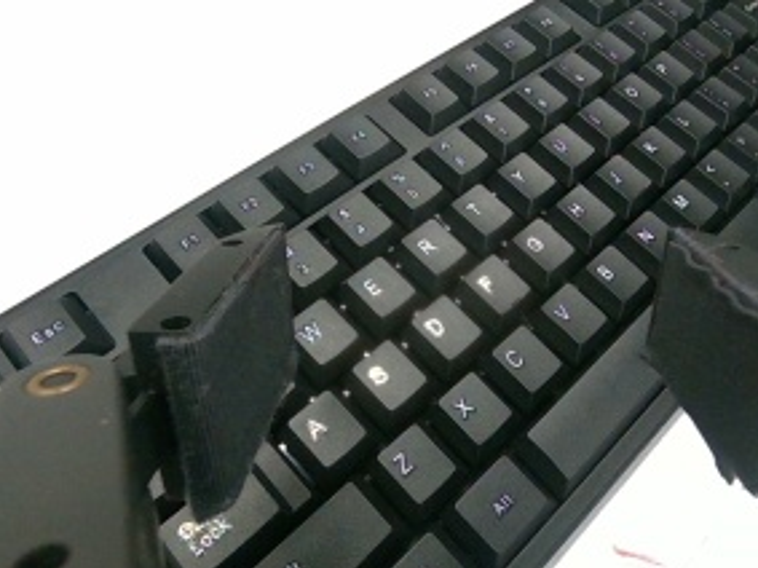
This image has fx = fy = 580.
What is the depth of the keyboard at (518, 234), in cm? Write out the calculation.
Real size ≈ 12.9 cm
Edges: (420, 70), (645, 448)
Size in the image = √((645 − 420)² + (448 − 70)²) = 440 px
Depth = focal length × real size ÷ size in the image = 580 × 12.9 ÷ 440 = 17.0 cm
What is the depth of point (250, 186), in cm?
15.6
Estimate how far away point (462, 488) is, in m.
0.13
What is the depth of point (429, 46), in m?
0.22
